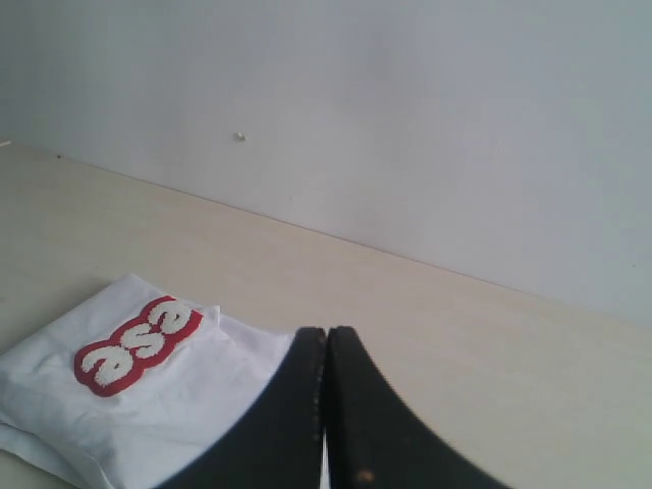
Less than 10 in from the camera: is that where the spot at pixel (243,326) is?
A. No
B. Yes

A.

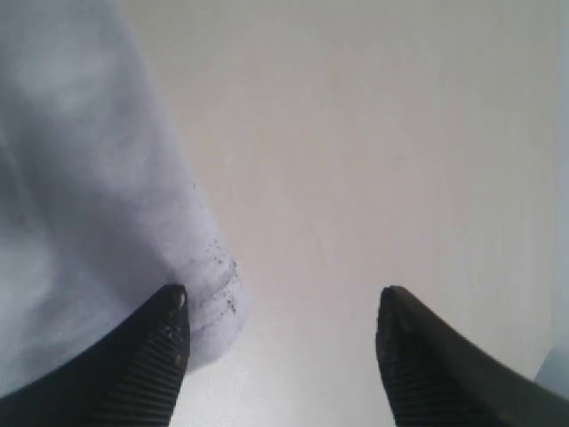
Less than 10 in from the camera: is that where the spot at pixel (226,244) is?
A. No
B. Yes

B.

